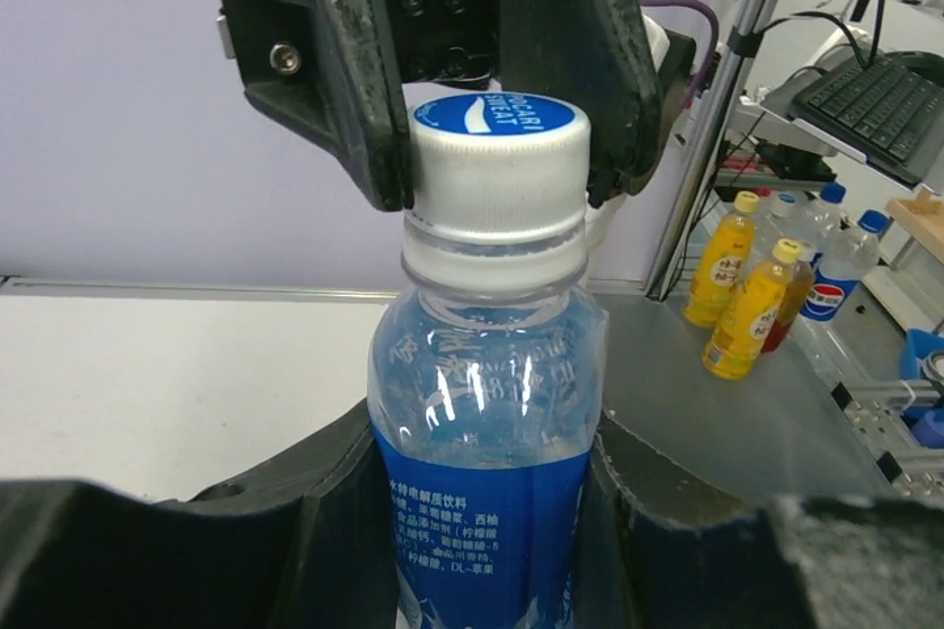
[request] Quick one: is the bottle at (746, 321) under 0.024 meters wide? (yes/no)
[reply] no
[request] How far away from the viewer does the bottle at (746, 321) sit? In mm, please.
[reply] approximately 761 millimeters
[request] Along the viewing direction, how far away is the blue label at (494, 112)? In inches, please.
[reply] approximately 3.4 inches
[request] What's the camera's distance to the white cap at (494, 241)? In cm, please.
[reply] approximately 8.3 centimeters
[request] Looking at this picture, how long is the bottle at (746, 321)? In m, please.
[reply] approximately 0.217 meters
